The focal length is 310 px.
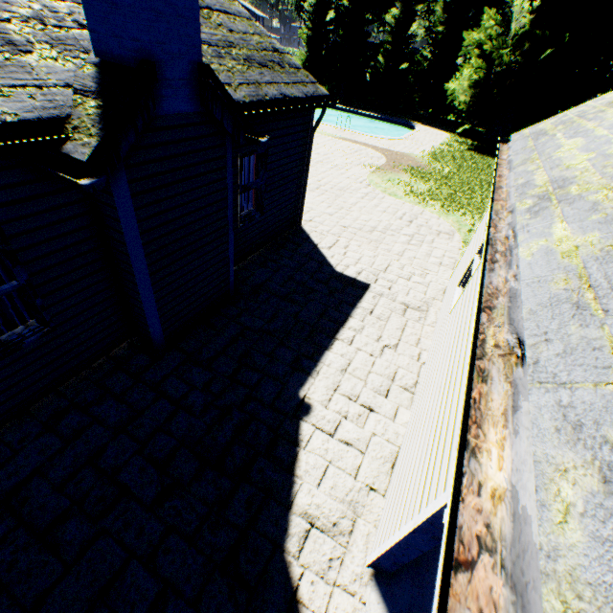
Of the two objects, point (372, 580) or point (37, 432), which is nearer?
point (372, 580)

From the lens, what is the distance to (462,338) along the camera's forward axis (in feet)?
12.7

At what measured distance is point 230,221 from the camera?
220 inches

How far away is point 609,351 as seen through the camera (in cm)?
119

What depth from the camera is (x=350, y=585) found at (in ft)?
10.9

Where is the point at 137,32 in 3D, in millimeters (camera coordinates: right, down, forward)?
(-1678, -2724, 3043)

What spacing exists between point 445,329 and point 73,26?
6.52 metres

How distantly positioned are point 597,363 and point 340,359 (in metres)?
4.67

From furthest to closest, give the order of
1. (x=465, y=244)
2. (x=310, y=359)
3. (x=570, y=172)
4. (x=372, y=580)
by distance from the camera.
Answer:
(x=465, y=244) → (x=310, y=359) → (x=372, y=580) → (x=570, y=172)

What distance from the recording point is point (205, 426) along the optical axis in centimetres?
443

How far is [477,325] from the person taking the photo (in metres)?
1.76

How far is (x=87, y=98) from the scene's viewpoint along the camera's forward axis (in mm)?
3168

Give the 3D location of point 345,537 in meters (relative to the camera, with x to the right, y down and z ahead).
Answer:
(0.46, 2.76, 3.66)

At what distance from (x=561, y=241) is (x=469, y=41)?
30.7 metres

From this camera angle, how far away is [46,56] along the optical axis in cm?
317

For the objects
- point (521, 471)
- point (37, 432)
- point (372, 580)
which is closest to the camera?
point (521, 471)

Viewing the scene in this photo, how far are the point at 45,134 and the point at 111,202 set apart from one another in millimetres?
842

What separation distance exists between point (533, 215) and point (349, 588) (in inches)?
164

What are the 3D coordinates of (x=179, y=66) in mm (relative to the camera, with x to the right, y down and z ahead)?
(-1479, -2796, 3572)

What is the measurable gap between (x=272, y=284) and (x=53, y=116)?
4.71m

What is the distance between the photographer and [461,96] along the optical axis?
23766mm

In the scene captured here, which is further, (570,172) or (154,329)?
(154,329)
